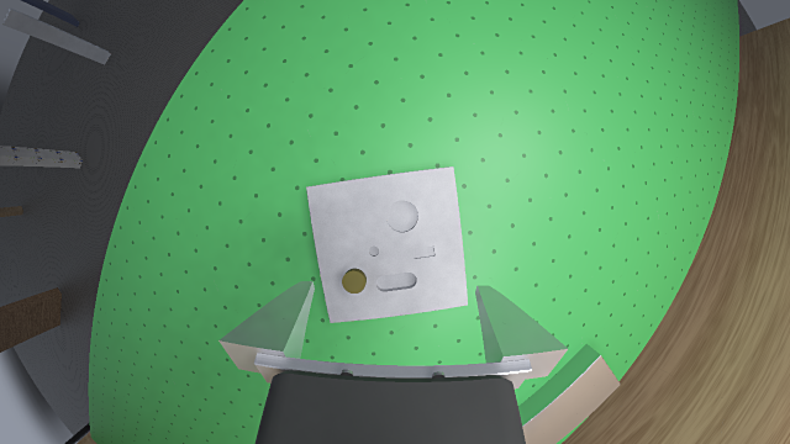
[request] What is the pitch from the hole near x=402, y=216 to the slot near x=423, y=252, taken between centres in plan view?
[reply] ~38 mm
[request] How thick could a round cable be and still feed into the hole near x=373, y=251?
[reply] ~9 mm
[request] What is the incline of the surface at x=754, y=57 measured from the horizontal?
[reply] ~90°
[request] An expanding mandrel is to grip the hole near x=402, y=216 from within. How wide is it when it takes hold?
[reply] ~28 mm
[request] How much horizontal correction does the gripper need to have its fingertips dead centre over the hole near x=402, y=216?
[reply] ~30 mm
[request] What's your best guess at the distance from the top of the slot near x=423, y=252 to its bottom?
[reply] ~3 mm
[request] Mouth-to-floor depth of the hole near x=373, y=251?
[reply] ~4 mm
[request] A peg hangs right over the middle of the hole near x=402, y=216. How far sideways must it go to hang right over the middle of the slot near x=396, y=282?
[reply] ~60 mm
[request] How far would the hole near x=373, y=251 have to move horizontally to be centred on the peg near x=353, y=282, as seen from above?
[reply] ~32 mm
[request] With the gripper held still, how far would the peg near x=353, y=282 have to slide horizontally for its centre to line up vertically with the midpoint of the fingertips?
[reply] ~45 mm
